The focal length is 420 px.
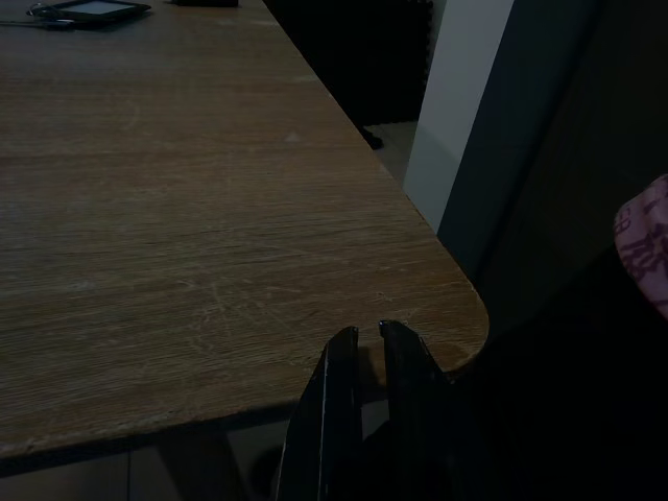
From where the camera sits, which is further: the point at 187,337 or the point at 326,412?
the point at 187,337

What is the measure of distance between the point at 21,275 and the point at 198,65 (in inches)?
9.72

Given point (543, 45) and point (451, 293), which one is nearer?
point (451, 293)

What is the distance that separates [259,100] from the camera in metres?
0.273

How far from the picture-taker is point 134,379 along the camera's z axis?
0.103 m

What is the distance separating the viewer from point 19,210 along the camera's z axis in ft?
0.511

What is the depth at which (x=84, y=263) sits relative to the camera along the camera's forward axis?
13.5 cm

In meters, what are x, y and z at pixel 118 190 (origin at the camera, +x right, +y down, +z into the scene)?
(-0.089, -0.023, 0.172)

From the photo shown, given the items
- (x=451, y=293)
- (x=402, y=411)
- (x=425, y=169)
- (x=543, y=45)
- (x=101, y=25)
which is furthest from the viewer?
(x=425, y=169)

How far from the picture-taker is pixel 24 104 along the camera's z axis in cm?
23.1

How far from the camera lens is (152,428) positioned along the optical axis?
0.311ft

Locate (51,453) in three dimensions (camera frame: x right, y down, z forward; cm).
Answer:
(-6.1, 4.4, 9.1)

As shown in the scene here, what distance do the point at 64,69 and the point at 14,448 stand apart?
0.922ft

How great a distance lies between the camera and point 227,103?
0.863 feet

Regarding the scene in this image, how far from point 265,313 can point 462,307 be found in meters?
0.064

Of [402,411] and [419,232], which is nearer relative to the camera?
[402,411]

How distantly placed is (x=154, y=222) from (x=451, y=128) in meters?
0.565

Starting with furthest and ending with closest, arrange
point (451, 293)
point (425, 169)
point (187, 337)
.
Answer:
1. point (425, 169)
2. point (451, 293)
3. point (187, 337)

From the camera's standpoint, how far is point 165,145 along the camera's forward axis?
20.9 cm

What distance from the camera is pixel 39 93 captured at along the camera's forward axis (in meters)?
0.247

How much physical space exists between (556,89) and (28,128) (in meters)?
0.616

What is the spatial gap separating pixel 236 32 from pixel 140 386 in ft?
1.361

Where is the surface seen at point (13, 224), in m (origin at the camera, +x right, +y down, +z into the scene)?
(-0.114, -0.008, 0.148)
